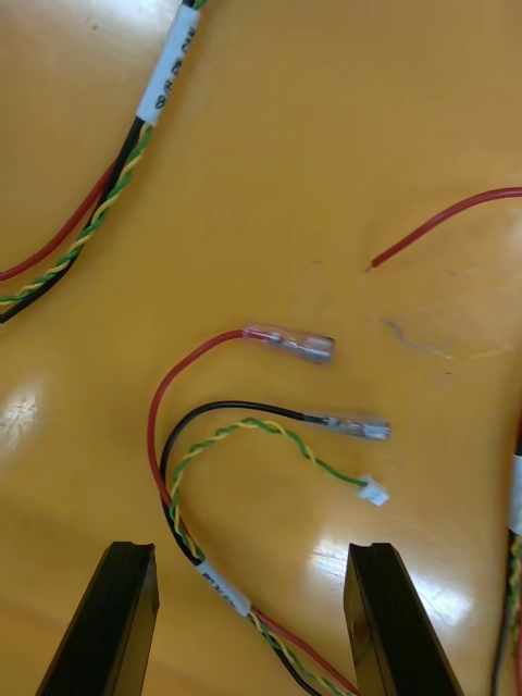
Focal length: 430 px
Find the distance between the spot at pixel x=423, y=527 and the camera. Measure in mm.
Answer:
Around 120 millimeters.
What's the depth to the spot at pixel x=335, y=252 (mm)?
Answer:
Around 100 millimeters.
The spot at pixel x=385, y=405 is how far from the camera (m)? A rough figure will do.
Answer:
Around 0.11 meters.
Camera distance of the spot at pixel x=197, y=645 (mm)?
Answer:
Around 141 millimeters.
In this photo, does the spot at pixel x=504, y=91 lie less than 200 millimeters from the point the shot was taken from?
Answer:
Yes.
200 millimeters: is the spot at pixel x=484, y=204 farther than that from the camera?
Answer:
No.
